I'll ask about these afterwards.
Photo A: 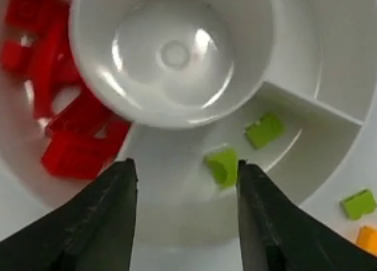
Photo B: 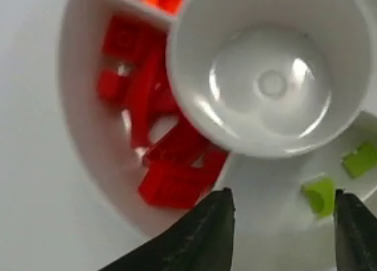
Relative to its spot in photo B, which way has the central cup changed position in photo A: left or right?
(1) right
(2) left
2
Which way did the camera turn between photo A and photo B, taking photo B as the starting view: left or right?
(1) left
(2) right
2
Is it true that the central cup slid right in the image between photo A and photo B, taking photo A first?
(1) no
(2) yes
2
